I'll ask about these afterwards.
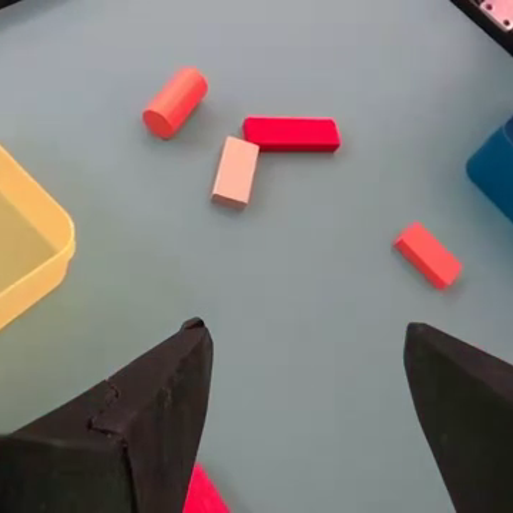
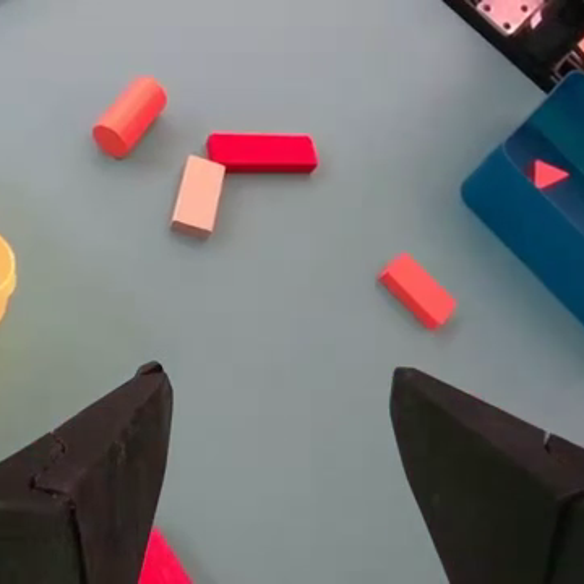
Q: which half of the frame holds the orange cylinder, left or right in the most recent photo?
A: left
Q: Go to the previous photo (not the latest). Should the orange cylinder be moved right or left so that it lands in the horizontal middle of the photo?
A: right
